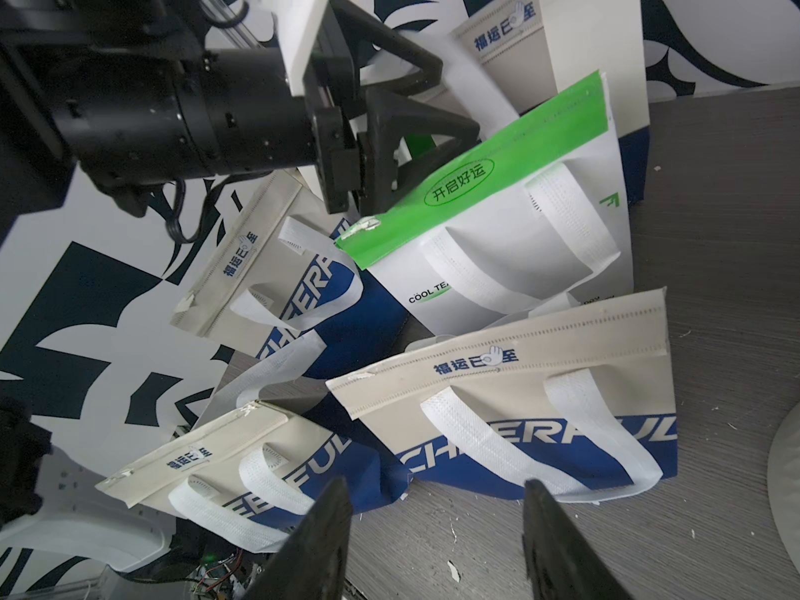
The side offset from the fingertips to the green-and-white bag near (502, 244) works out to 4 cm to the right.
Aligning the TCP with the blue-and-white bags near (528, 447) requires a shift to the right.
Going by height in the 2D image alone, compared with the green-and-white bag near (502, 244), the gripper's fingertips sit lower.
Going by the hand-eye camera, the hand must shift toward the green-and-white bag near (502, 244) up.
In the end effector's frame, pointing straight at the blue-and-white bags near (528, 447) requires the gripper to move down.
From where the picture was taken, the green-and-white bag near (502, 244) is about 24 cm away.
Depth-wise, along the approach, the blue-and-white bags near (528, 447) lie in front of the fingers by 10 cm.
